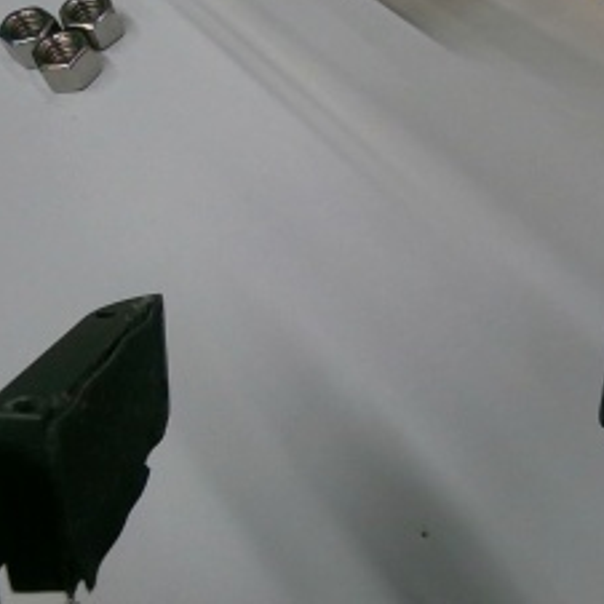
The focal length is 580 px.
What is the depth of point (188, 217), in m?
0.20
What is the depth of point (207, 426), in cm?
16.4
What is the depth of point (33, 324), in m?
0.18
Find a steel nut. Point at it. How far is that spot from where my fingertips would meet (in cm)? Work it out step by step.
Where the fingertips would meet: at (373, 316), depth ≈ 11.2 cm
Steel nut: at (68, 60), depth ≈ 22.5 cm
Ahead = object depth - fingertip depth = 22.5 - 11.2 = 11.3 cm
Right of the fingertips ≈ -11.0 cm
Down from the fingertips ≈ -9.3 cm
Straight-line distance = √(ahead² + right² + down²) = √(11.3² + (-11.0)² + (-9.3)²) = 18.3 cm
